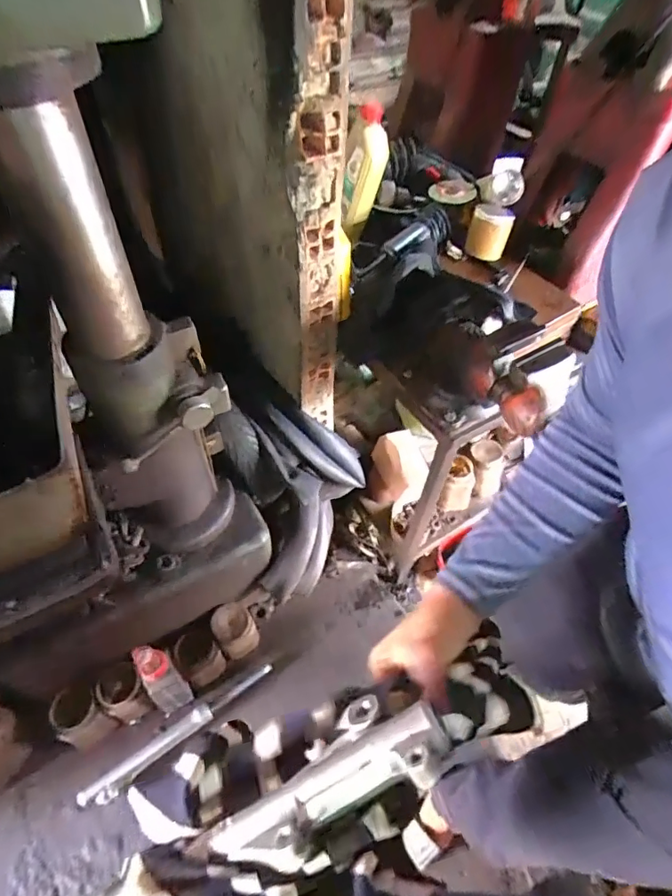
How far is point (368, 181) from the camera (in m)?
1.059
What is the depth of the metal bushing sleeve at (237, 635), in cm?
123.8
